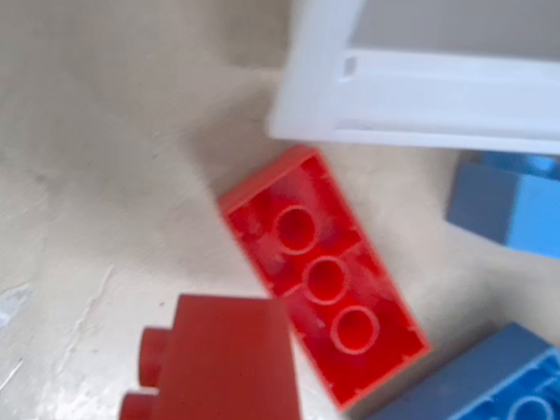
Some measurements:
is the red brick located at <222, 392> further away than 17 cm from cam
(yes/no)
No.
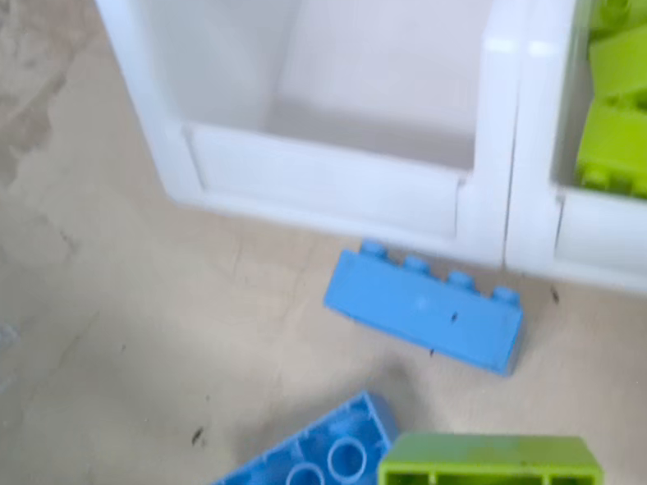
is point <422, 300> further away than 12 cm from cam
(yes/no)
Yes.
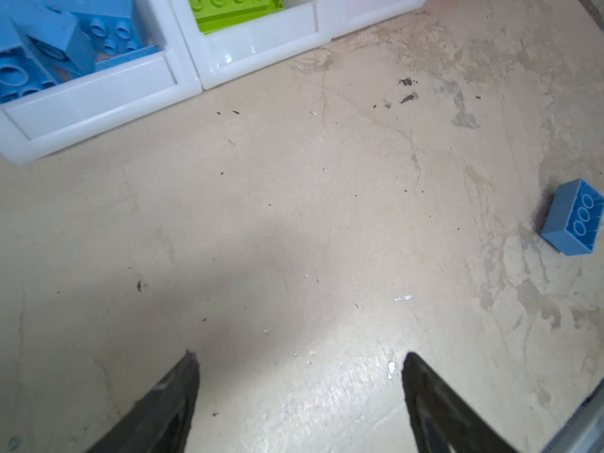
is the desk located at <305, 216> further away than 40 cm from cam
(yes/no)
No.
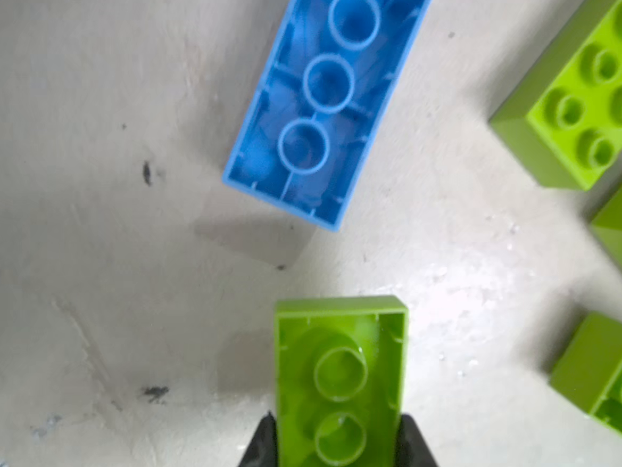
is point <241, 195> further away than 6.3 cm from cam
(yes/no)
Yes.
